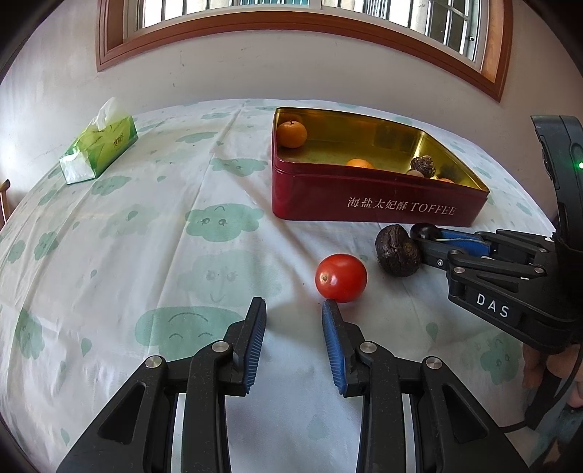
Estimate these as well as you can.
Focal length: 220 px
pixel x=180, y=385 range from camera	6.2 centimeters
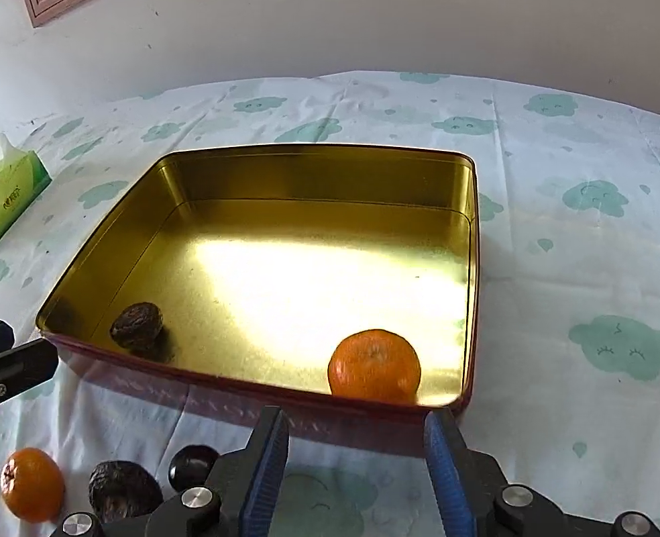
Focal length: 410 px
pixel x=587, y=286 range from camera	22.2 centimeters
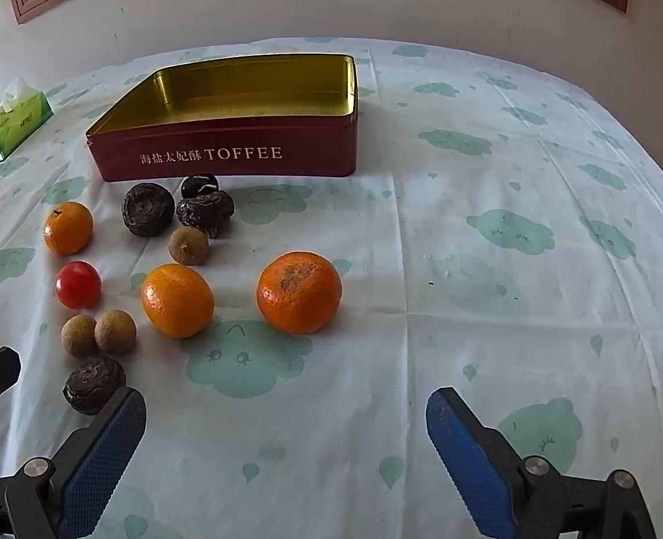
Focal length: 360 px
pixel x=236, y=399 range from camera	15.7 centimeters
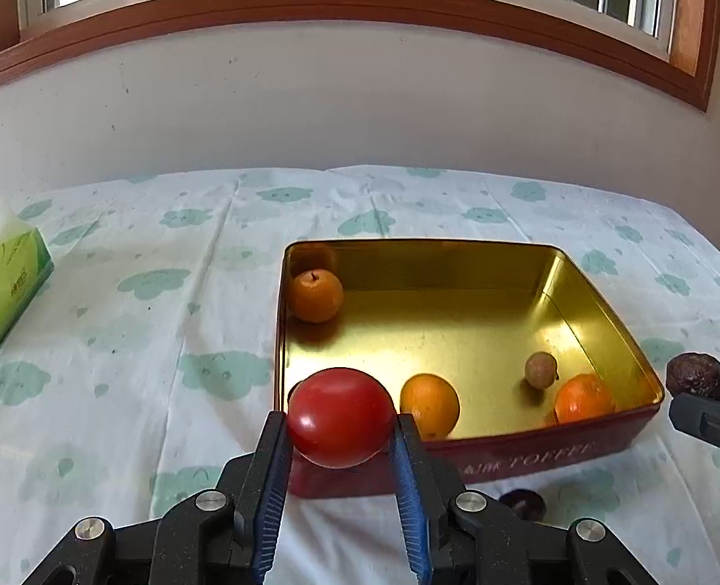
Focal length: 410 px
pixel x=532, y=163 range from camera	68.9 centimeters
